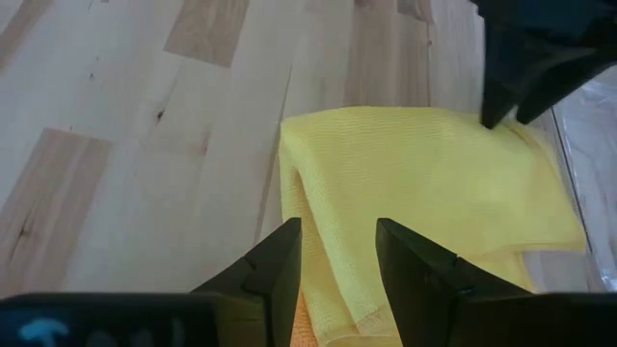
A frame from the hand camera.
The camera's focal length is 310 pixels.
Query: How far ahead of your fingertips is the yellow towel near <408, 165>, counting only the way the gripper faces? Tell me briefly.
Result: 105 millimeters forward.
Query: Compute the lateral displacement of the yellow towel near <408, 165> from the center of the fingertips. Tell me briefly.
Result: I'd say 56 millimeters right.
